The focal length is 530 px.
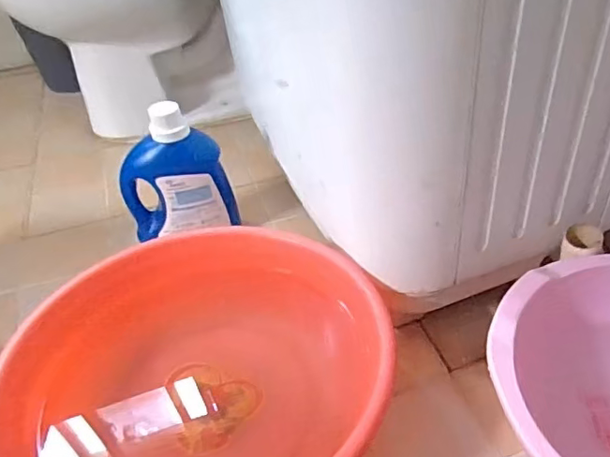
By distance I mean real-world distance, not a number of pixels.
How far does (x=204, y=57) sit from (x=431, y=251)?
939 mm

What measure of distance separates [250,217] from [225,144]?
0.836ft

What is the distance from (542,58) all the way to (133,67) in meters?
1.057

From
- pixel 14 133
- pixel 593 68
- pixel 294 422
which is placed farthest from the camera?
pixel 14 133

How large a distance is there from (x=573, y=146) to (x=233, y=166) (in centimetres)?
79.7

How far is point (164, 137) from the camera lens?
910 mm

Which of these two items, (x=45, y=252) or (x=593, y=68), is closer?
(x=593, y=68)

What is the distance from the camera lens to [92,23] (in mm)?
1288

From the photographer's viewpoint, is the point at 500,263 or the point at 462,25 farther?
the point at 500,263

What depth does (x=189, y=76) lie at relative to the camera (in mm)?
1405

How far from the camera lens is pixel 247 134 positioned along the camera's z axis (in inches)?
49.87

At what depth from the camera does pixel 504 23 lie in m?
0.511

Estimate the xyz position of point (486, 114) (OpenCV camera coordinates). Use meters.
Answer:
(0.199, -0.122, 0.566)

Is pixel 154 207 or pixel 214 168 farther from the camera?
pixel 154 207

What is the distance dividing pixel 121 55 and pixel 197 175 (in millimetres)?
565

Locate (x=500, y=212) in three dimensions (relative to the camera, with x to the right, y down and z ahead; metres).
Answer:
(0.256, -0.021, 0.666)

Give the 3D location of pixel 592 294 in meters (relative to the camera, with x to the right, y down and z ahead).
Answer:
(0.372, 0.085, 0.639)

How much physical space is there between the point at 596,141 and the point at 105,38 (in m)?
1.099

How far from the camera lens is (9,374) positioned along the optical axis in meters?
0.654

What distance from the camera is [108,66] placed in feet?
4.462

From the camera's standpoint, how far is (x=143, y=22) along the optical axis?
129.3cm

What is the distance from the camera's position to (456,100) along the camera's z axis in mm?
552

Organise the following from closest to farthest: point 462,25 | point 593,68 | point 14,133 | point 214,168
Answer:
point 462,25 → point 593,68 → point 214,168 → point 14,133
